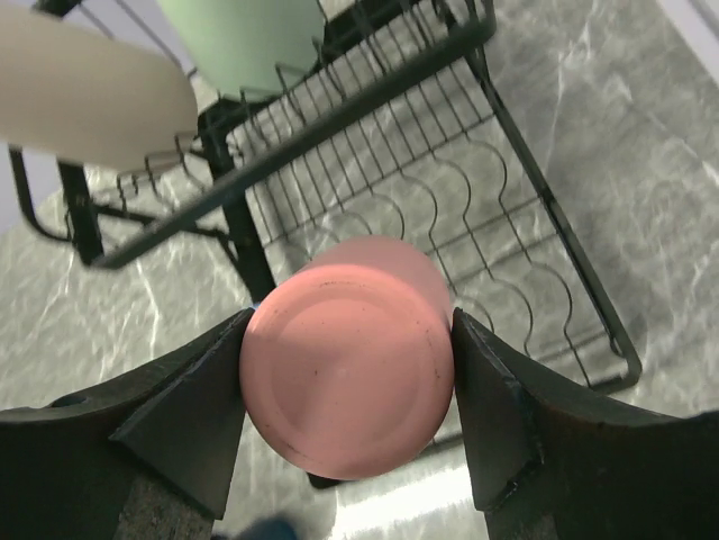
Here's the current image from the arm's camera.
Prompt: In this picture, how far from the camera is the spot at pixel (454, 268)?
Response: 429 millimetres

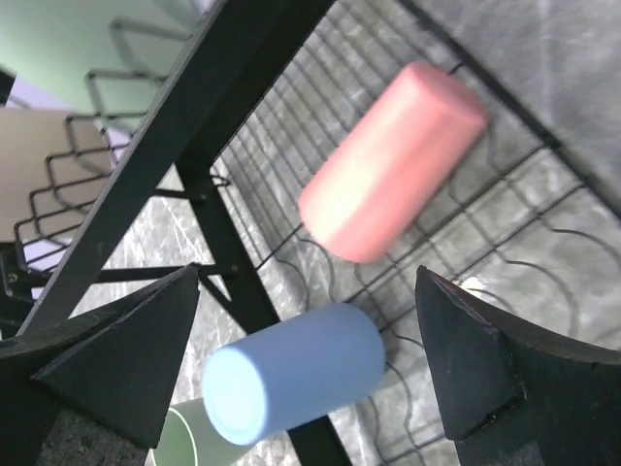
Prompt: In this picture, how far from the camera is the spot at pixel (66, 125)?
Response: 208 millimetres

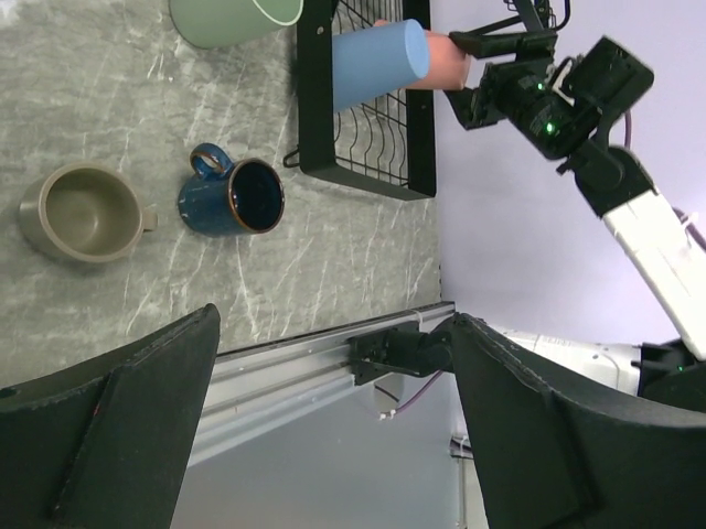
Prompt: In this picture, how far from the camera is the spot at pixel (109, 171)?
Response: 292 millimetres

